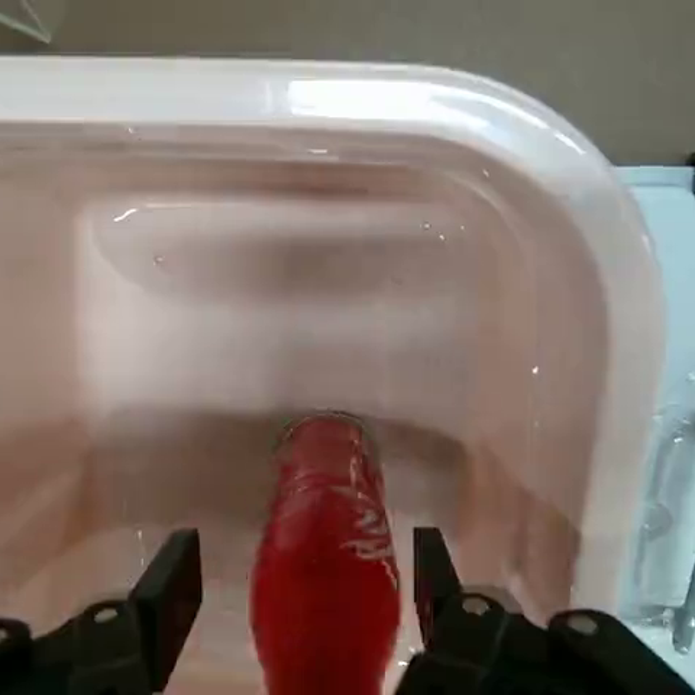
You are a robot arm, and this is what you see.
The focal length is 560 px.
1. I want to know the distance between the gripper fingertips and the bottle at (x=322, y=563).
3.6 centimeters.
